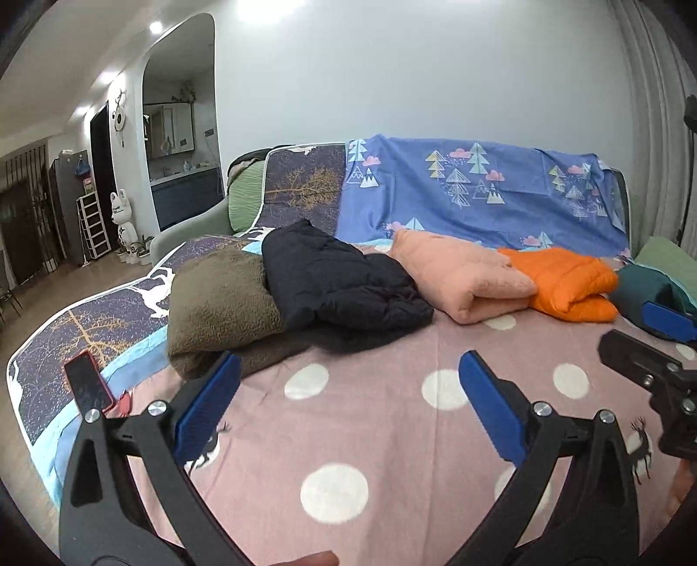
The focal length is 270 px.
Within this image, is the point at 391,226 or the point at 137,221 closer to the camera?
the point at 391,226

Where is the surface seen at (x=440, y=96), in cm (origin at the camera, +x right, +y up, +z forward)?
(43.3, 87.8, 100.9)

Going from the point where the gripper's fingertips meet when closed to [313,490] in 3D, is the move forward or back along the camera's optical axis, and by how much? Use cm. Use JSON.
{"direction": "forward", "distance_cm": 6.9}

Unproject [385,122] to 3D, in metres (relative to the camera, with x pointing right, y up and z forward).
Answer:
(0.176, 0.764, 1.138)

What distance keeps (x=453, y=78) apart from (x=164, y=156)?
2893mm

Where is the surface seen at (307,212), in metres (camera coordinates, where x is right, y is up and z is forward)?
(-0.196, 0.310, 1.210)

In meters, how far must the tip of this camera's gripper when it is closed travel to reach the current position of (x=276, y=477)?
0.200

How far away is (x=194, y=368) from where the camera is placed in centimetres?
31.7

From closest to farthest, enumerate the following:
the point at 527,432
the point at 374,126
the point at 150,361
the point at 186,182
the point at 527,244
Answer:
1. the point at 527,432
2. the point at 150,361
3. the point at 527,244
4. the point at 374,126
5. the point at 186,182

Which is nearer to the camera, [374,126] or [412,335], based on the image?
[412,335]

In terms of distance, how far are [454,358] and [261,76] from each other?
1786 millimetres

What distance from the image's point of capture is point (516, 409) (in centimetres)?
6.8

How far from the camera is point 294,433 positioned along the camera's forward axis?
0.261 m

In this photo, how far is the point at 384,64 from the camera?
1030mm

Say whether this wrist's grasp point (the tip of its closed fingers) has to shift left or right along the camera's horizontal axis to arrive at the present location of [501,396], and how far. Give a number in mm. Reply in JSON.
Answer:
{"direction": "right", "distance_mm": 54}

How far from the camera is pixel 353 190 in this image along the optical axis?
1115 millimetres

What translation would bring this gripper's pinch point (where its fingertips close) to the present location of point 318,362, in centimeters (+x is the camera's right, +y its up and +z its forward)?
(-4.4, -8.3, 23.6)

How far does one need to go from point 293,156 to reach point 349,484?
4.409 feet

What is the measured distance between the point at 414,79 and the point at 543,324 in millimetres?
1235

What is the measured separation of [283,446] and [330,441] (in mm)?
53

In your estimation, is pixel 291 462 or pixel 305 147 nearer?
pixel 291 462

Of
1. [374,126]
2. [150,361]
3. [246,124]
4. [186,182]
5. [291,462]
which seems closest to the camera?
[291,462]

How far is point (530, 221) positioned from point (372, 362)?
0.982m

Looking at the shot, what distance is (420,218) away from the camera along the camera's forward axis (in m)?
1.059

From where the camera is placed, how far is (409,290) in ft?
1.386

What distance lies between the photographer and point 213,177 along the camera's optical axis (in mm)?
2522

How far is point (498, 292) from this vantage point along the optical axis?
1.279 ft
